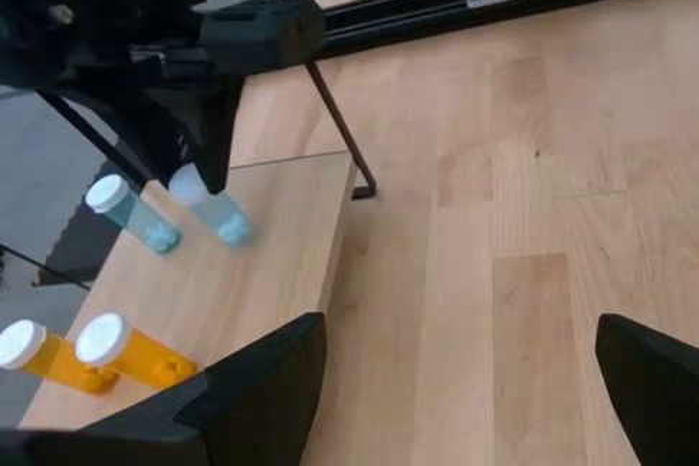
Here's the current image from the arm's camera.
Tell me whether the jaws would still fall short of the bottle at (112, 200) once pushed 10 centimetres along their axis. Yes or no?
Yes
To aim at the white cap at (16, 345), where should the TCP go, across and up or down?
Left: 22.1 centimetres / down: 7.1 centimetres
What forward distance along the tool axis separates the fingertips from the white cap at (16, 345)?
Approximately 11.4 centimetres
How far to the side of the end effector does the bottle at (112, 200) lie?
Left: 20.8 centimetres
